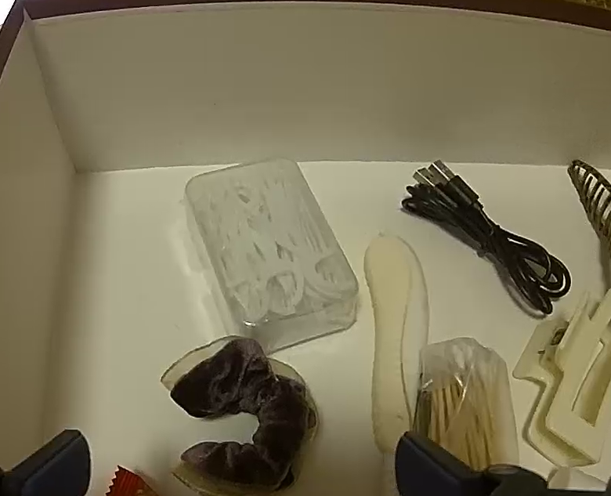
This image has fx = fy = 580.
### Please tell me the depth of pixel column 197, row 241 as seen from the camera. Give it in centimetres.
25.6 cm

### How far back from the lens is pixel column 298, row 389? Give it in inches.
8.5 in

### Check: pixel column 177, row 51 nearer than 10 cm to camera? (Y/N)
N

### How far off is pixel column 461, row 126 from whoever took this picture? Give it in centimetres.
30.1 cm

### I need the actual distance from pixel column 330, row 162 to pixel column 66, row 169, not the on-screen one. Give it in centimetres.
13.9 cm

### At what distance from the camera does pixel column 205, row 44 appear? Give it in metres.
0.239 m

